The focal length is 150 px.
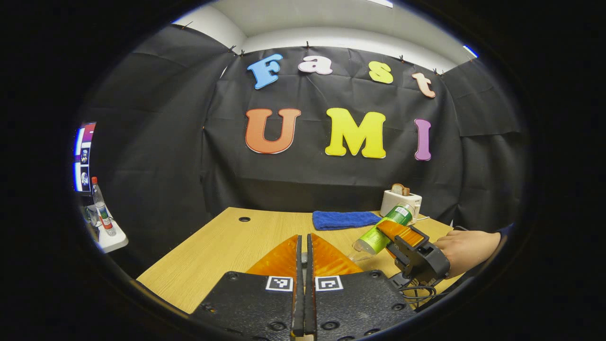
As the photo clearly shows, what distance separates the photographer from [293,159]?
750mm

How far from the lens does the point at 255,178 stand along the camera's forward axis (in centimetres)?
75.3

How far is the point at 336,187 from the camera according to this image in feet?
2.38

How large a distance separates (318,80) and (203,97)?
744mm

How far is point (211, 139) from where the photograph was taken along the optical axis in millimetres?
758

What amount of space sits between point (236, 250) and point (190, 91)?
974 mm

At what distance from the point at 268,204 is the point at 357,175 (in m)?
0.49

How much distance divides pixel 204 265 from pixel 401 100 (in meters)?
1.31

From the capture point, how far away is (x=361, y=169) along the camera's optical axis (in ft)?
2.38

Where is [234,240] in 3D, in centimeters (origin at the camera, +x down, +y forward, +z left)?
(24.8, 41.7, 22.3)

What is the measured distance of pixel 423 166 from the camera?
69.3 cm

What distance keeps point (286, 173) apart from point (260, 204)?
0.779 ft

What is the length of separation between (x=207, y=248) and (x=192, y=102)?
0.88m

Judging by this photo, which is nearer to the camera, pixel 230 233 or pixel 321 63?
pixel 230 233

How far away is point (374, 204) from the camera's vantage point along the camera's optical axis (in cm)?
73.6

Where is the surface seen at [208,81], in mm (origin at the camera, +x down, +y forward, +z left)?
(-716, 692, 637)

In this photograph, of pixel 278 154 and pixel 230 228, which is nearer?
pixel 230 228

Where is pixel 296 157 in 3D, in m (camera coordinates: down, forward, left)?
(-0.095, 0.751, 0.030)

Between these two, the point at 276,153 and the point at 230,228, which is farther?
the point at 276,153

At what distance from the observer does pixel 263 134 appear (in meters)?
0.77

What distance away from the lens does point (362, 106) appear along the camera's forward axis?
0.75m
